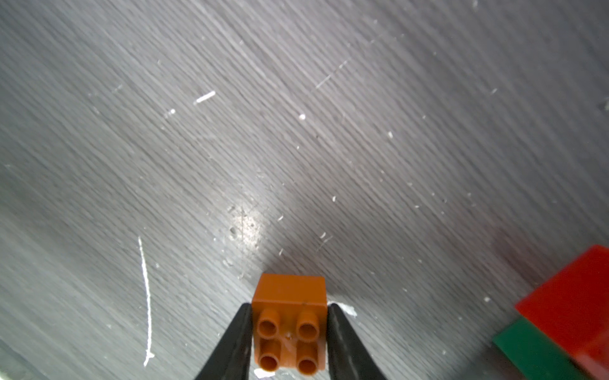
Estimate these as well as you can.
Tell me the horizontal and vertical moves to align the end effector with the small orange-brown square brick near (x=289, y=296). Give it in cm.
Left 0.2 cm, up 1.2 cm
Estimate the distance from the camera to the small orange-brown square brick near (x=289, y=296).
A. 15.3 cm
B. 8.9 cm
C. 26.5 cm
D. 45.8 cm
B.
